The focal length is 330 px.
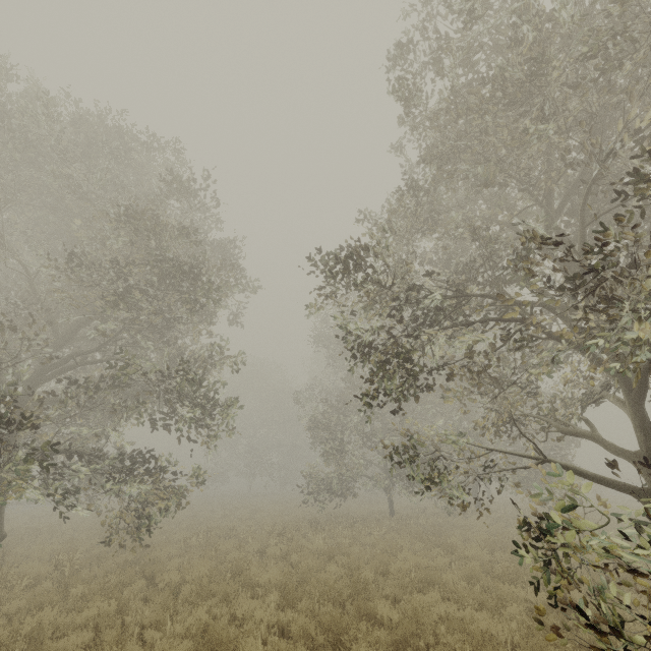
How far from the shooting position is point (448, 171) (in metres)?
6.92

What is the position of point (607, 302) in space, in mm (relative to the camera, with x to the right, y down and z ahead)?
(3371, -273, 3887)

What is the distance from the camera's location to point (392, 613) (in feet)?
20.2

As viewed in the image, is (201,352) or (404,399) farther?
(201,352)

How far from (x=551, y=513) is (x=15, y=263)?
68.1 ft

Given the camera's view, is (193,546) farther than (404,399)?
Yes

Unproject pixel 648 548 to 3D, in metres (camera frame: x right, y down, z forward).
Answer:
(2.69, 1.86, 2.71)

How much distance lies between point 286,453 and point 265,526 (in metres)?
25.2

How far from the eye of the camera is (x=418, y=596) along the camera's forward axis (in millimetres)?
6965

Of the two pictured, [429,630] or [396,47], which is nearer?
[429,630]

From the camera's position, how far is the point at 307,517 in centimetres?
1967

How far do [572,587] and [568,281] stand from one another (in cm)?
338

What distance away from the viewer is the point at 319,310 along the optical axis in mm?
6473

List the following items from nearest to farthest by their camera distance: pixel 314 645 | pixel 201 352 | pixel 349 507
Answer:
pixel 314 645
pixel 201 352
pixel 349 507

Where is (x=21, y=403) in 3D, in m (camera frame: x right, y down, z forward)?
(-9.46, 2.42, 10.14)

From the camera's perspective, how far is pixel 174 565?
9.75 meters

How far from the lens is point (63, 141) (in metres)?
11.0

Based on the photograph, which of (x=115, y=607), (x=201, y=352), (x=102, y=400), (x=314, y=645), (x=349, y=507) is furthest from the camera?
(x=349, y=507)

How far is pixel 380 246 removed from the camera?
5012 mm

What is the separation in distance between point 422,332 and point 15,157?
1262 cm

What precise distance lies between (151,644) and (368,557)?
7.01m
